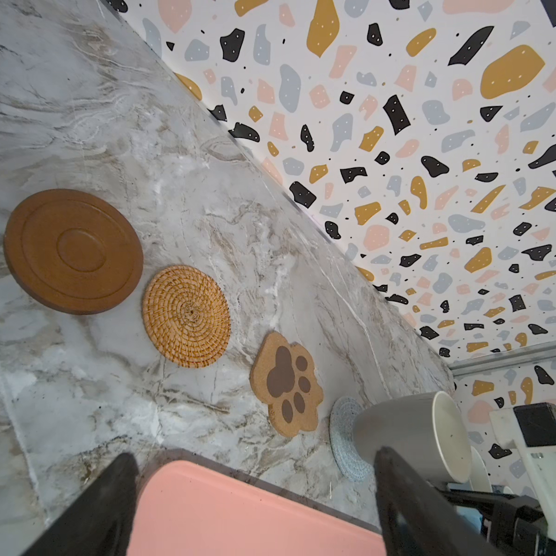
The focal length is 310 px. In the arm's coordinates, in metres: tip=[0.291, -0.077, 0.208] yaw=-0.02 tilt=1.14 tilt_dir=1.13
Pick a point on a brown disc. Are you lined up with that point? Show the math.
Brown disc: pixel (72, 249)
Where the gripper would land, going straight down: (64, 480)
Offset right in the image: about -0.040 m (measured parallel to the ground, though from here the point appears right of the landing spot)
Offset up in the image: about 0.164 m
Image right, in the arm's axes = (cos(yaw), sin(yaw)) = (cos(-0.02), sin(-0.02)) = (1.000, -0.020)
Image up, in the arm's axes = (-sin(yaw), cos(yaw)) = (0.020, 1.000)
Move = offset right * image right + offset up * image up = -0.040 * (1.000, -0.020) + 0.164 * (0.020, 1.000) = (-0.037, 0.165) m
New position = tip + move = (0.291, -0.077) + (-0.037, 0.165) = (0.254, 0.088) m
Length of the move = sqrt((-0.037)^2 + 0.165^2) = 0.169 m
Lined up (within 0.02 m)? 0.169 >= 0.02, so no
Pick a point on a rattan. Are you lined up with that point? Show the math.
Rattan: pixel (184, 302)
Where the gripper would land, going straight down: (64, 480)
Offset right in the image: about 0.073 m
Offset up in the image: about 0.155 m
Image right, in the arm's axes = (cos(yaw), sin(yaw)) = (cos(-0.02), sin(-0.02)) = (1.000, -0.020)
Image up, in the arm's axes = (-sin(yaw), cos(yaw)) = (0.020, 1.000)
Move = offset right * image right + offset up * image up = 0.073 * (1.000, -0.020) + 0.155 * (0.020, 1.000) = (0.076, 0.154) m
New position = tip + move = (0.291, -0.077) + (0.076, 0.154) = (0.367, 0.077) m
Length of the move = sqrt(0.076^2 + 0.154^2) = 0.172 m
Lined up (within 0.02 m)? 0.172 >= 0.02, so no
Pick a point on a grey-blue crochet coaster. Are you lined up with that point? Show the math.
Grey-blue crochet coaster: pixel (354, 466)
Where the gripper would land, going straight down: (64, 480)
Offset right in the image: about 0.358 m
Offset up in the image: about 0.014 m
Image right, in the arm's axes = (cos(yaw), sin(yaw)) = (cos(-0.02), sin(-0.02)) = (1.000, -0.020)
Image up, in the arm's axes = (-sin(yaw), cos(yaw)) = (0.020, 1.000)
Move = offset right * image right + offset up * image up = 0.358 * (1.000, -0.020) + 0.014 * (0.020, 1.000) = (0.358, 0.007) m
New position = tip + move = (0.291, -0.077) + (0.358, 0.007) = (0.649, -0.070) m
Length of the move = sqrt(0.358^2 + 0.007^2) = 0.358 m
Lined up (within 0.02 m)? 0.358 >= 0.02, so no
